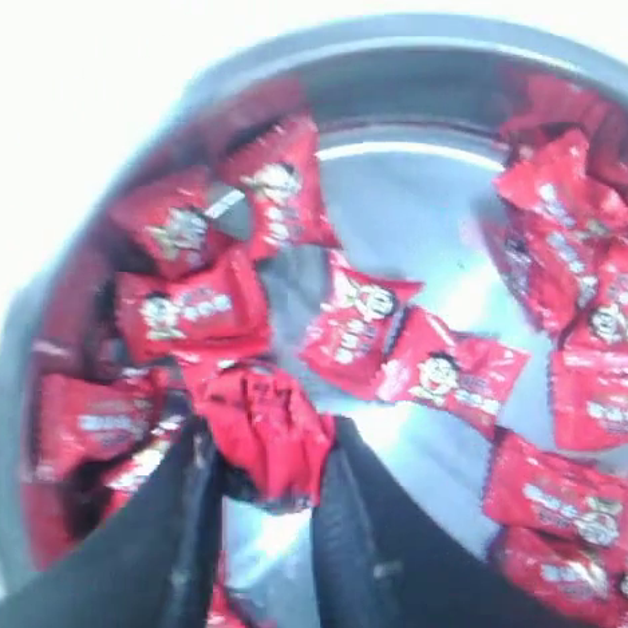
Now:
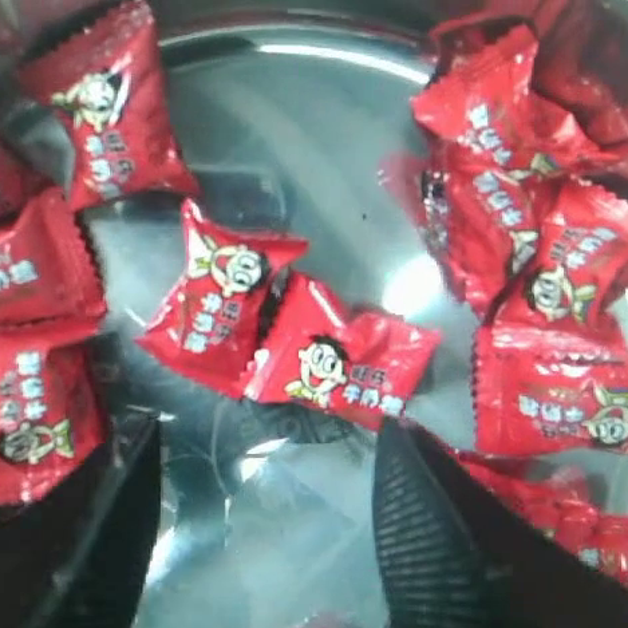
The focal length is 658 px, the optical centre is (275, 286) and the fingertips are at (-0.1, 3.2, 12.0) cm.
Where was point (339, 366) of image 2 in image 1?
[452, 375]
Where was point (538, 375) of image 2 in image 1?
[601, 386]
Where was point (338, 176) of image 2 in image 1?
[441, 236]
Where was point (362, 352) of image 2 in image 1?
[470, 365]
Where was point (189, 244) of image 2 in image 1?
[336, 284]
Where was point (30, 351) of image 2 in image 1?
[226, 359]
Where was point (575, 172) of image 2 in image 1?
[621, 233]
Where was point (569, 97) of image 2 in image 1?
[612, 177]
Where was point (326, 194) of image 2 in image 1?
[432, 250]
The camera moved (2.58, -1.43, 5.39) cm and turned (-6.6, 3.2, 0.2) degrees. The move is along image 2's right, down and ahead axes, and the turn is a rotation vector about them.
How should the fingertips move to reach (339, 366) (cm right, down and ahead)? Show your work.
In image 1: (452, 375)
Lens distortion: small
Corrected for the turn = (452, 375) rotated by (6.6, -3.2, -0.2) degrees = (412, 297)
Shift in x = 412 − 339 = 73 px
Pixels from centre = 412 − 275 = 137 px
Depth = (focal length × move right − pixels from centre × move ahead) / shift = (658 × 2.58 − 137 × 5.39) / 73 = (1697.64 − 738.43) / 73 = 959.21 / 73 = 13.1 cm
Right of the camera = (x − centre x) × depth / focal length = (339 − 275) × 13.1 / 658 = 1.3 cm
Down from the camera = (y − centre y) × depth / focal length = (366 − 286) × 13.1 / 658 = 1.6 cm
Offset = (right, down, depth) − fingertips = (1.3, 1.6, 13.1) − (-0.1, 3.2, 12.0) = (1.4, -1.6, 1.1) cm
Between the fingers? no
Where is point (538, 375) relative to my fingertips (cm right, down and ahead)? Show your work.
In image 1: (601, 386)
Lens distortion: small
Corrected for the turn = (601, 386) rotated by (6.6, -3.2, -0.2) degrees = (553, 307)
Shift in y = 307 − 375 = -68 px
Pixels from centre = 307 − 286 = 21 px
Depth = (focal length × move down − pixels from centre × move ahead) / shift = (658 × (-1.43) − 21 × 5.39) / (-68) = (-940.94 − 113.19) / (-68) = -1054.13 / (-68) = 15.5 cm
Right of the camera = (x − centre x) × depth / focal length = (538 − 275) × 15.5 / 658 = 6.2 cm
Down from the camera = (y − centre y) × depth / focal length = (375 − 286) × 15.5 / 658 = 2.1 cm
Offset = (right, down, depth) − fingertips = (6.2, 2.1, 15.5) − (-0.1, 3.2, 12.0) = (6.3, -1.1, 3.5) cm
Between the fingers? no
